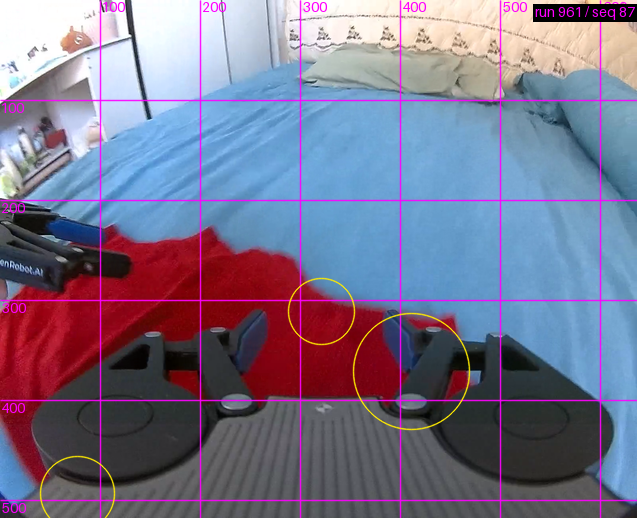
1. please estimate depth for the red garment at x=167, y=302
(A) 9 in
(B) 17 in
(A)
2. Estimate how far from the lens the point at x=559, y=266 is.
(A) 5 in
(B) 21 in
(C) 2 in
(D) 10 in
(D)
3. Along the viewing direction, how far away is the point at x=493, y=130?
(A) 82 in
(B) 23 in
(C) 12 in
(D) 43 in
(B)
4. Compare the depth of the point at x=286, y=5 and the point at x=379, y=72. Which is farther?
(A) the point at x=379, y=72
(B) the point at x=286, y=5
(B)
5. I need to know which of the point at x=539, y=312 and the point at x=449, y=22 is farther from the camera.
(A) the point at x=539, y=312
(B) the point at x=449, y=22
(B)
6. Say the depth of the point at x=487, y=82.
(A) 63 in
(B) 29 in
(B)
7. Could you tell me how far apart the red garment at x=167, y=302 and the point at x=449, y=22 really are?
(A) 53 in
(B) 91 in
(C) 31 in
(A)
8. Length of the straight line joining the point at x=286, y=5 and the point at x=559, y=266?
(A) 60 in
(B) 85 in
(A)
